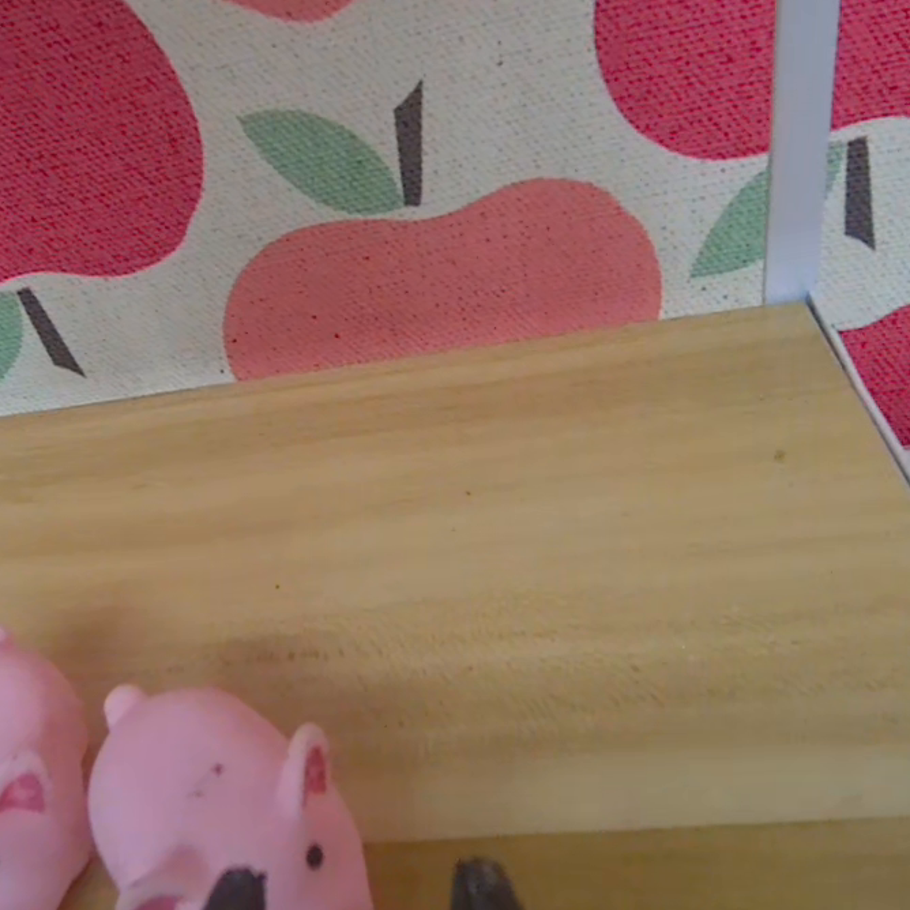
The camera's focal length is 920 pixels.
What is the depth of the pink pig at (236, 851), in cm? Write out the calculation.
Real size ≈ 3.1 cm
Edges: (120, 889), (350, 816)
Apparent size = √((350 - 120)² + (889 - 816)²) = 241 px
Distance from the camera = focal length × real size / apparent size = 920 × 3.1 / 241 = 11.8 cm
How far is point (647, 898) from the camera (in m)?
0.127
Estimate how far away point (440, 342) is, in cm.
40.2
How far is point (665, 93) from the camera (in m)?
0.341
